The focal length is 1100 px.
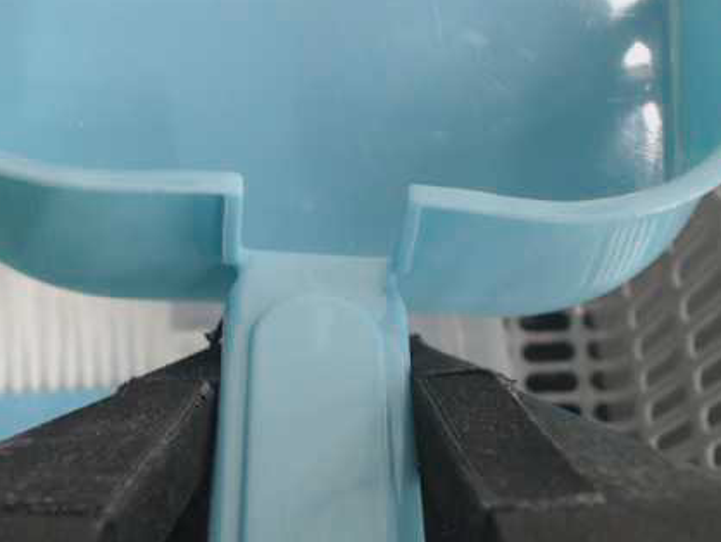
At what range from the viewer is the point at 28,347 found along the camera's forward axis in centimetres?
38.0

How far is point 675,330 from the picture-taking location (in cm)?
42.9

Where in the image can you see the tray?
[326,83]

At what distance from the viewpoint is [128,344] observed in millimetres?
383

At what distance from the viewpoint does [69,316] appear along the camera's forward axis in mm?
386

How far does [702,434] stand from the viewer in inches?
15.98

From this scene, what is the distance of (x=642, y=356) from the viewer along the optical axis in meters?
0.451

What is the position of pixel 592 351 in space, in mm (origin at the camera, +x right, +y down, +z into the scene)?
(101, 35, 481)

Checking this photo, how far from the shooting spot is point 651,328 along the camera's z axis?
44.6cm

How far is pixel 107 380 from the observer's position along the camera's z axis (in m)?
0.376

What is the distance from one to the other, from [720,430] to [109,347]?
22.0 centimetres

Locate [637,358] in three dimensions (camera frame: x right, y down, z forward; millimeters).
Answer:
(114, 36, 454)
